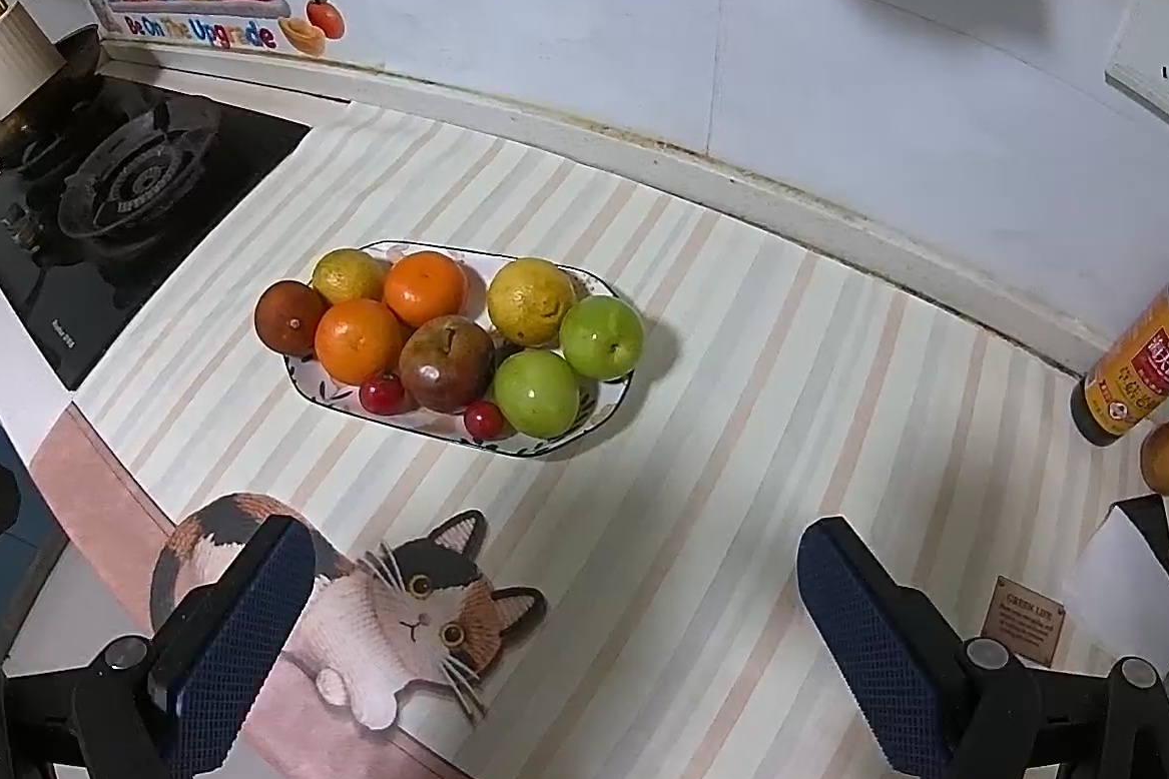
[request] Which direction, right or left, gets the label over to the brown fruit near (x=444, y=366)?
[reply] left
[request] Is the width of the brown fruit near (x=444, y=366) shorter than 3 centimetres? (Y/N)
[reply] N
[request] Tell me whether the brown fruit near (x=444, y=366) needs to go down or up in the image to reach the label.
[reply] down
